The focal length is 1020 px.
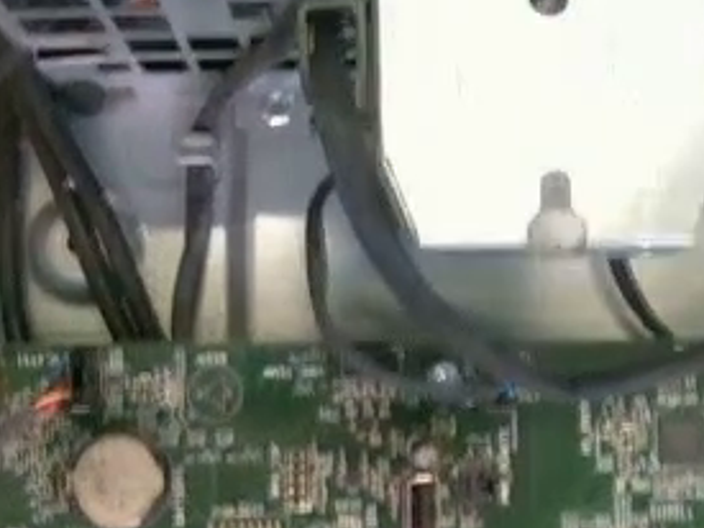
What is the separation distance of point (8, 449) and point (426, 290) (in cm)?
10.9

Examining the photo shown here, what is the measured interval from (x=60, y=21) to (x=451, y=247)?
10.3cm

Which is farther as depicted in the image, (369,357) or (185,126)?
(185,126)

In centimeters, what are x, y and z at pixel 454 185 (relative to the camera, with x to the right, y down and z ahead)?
(1.4, -1.1, 14.5)

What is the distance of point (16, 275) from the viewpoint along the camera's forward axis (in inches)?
9.40

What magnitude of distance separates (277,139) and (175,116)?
0.03 m

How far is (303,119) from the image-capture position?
24.3 centimetres

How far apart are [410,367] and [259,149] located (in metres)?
0.06

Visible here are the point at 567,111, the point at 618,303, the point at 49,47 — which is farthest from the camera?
the point at 618,303

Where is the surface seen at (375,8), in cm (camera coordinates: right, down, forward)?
(0.3, -3.7, 15.1)

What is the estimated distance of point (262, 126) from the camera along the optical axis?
0.794 ft

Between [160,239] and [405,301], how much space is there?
93 mm

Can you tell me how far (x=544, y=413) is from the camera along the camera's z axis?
22.2cm

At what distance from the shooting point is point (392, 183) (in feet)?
0.48

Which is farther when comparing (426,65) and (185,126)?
(185,126)

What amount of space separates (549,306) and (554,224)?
0.10 metres

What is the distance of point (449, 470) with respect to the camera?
22.0 cm

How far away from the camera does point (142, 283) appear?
9.36 inches

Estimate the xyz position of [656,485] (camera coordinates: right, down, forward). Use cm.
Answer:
(6.6, 4.8, 22.1)

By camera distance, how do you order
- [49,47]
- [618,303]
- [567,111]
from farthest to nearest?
1. [618,303]
2. [49,47]
3. [567,111]

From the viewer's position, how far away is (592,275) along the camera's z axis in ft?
0.79

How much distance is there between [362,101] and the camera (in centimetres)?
15.9

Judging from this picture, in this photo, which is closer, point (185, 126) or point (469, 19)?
point (469, 19)
